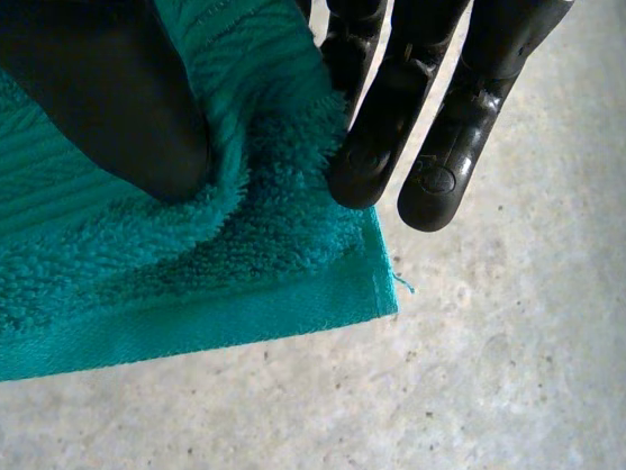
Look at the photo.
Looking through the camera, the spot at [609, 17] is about 103 centimetres away.
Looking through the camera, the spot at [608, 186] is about 100 centimetres away.
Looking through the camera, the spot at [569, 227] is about 92 centimetres away.
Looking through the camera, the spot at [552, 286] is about 89 centimetres away.
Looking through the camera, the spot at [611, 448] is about 96 centimetres away.
